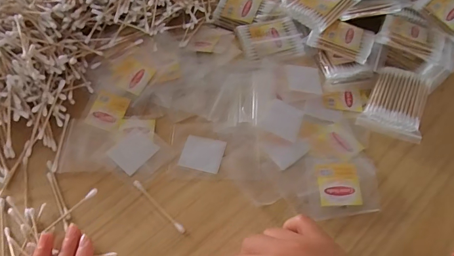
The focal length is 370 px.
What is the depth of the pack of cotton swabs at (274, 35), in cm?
44.5
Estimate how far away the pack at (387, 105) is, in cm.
40.2
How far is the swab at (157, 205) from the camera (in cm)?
33.8
